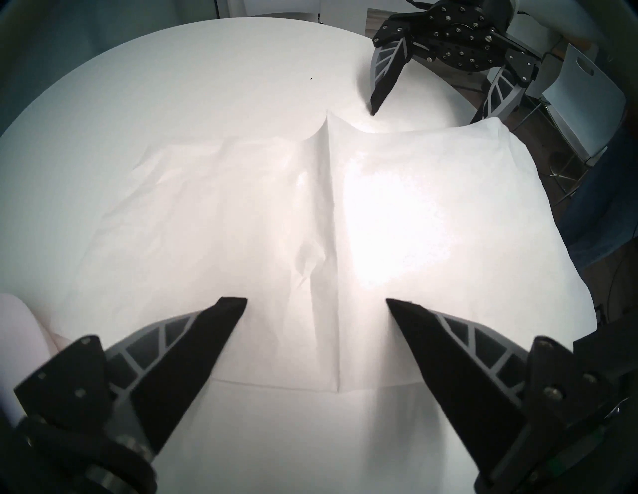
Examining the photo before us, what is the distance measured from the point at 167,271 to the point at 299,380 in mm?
91

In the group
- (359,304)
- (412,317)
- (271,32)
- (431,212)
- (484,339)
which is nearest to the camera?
(484,339)

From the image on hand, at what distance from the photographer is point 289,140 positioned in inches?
7.19

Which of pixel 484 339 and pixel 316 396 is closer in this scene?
pixel 484 339

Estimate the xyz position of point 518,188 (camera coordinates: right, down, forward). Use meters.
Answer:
(0.151, -0.043, 0.163)

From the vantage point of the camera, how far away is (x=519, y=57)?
0.464ft

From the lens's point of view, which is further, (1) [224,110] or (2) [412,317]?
(1) [224,110]

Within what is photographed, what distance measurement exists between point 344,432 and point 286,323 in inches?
2.09

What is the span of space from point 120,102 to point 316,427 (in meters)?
0.356

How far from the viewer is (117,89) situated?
249 millimetres

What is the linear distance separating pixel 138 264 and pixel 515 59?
30.0 centimetres

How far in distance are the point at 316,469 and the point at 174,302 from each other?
10.2cm

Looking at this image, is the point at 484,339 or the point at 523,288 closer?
the point at 484,339

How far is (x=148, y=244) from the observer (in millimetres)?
136

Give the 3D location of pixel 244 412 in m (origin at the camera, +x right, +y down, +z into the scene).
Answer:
(-0.031, 0.071, 0.096)

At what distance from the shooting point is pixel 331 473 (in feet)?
0.276

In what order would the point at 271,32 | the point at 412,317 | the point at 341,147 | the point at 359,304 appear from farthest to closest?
the point at 271,32 > the point at 341,147 > the point at 359,304 > the point at 412,317

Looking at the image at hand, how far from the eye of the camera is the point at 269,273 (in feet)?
0.419

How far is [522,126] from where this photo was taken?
1.518 meters

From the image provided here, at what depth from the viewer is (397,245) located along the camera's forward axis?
0.451 feet

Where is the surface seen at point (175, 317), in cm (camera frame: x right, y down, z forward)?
(-5.5, 2.8, 8.8)

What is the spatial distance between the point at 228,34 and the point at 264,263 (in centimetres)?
41.4

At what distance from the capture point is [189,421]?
92 mm
